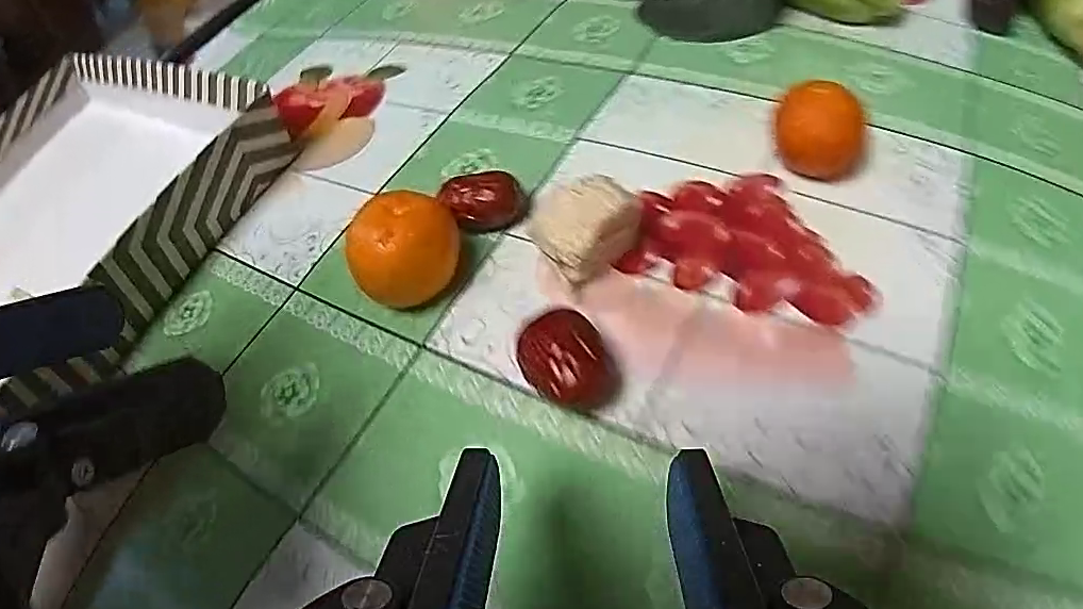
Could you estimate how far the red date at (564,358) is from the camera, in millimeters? The red date at (564,358) lies at roughly 157 millimeters from the camera.
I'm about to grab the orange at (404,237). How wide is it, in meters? The orange at (404,237) is approximately 0.033 meters in width.
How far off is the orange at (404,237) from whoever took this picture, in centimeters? The orange at (404,237) lies at roughly 17.6 centimeters from the camera.
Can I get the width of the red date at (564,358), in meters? The red date at (564,358) is approximately 0.021 meters in width.
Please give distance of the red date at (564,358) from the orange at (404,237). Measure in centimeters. The red date at (564,358) and the orange at (404,237) are 5.8 centimeters apart.
